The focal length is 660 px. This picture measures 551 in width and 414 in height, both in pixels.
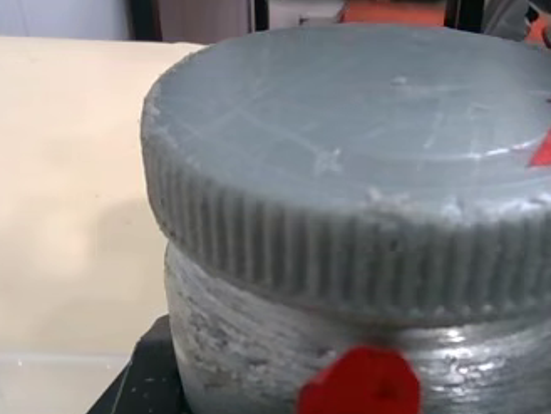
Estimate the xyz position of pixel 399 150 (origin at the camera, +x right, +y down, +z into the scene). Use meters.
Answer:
(0.011, -0.005, 0.057)

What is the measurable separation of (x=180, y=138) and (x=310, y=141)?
0.037 feet

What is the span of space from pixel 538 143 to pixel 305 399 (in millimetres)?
30

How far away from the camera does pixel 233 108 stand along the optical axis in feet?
0.209

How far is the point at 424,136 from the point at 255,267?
19 mm

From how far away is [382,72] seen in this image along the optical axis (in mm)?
70

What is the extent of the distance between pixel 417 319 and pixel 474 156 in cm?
1.5

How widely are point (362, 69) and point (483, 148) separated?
0.061 feet

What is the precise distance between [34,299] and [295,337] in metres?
0.337

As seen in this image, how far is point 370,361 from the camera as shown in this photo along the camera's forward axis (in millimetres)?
53

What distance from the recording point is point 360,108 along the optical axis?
6.3 cm

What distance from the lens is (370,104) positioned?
0.209 ft

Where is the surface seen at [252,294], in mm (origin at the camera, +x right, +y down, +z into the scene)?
(-2, 7, 56)

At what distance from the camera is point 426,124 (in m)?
0.060

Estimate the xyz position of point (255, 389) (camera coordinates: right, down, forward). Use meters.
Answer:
(-0.002, 0.016, 0.058)

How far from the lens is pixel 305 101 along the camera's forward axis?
64mm

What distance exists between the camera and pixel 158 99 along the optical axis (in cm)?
6.6

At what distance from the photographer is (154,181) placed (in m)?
0.061
